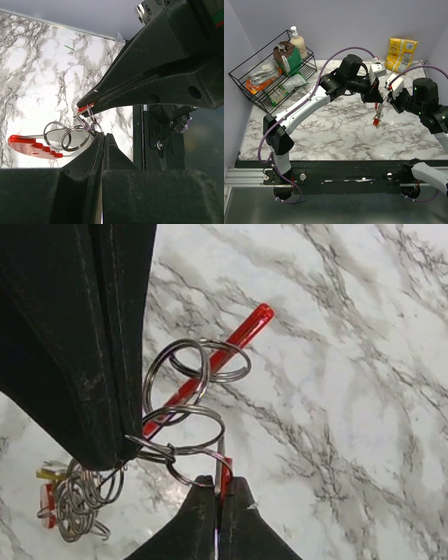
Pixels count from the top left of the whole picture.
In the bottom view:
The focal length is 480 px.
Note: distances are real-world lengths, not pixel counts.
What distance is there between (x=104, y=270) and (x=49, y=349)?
0.016 m

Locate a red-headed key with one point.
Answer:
[216,358]

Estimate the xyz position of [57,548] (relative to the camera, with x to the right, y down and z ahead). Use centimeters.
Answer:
(-14.0, 13.2, 39.7)

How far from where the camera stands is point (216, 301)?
481 mm

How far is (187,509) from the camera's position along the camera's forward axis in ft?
0.368

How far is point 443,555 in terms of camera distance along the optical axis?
494mm

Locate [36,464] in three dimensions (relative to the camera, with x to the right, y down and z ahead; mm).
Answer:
(-160, 62, 407)

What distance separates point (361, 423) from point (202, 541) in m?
0.432

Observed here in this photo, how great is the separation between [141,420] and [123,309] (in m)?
0.036

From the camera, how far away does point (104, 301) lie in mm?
89

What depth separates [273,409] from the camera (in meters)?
0.475

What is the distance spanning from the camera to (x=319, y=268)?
1.708 ft

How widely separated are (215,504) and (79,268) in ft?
0.214

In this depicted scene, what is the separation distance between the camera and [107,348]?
0.095 meters

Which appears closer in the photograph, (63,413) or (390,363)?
(63,413)

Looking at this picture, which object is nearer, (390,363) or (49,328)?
(49,328)

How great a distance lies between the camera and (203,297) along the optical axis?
18.81 inches

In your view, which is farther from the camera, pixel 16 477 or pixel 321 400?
pixel 321 400
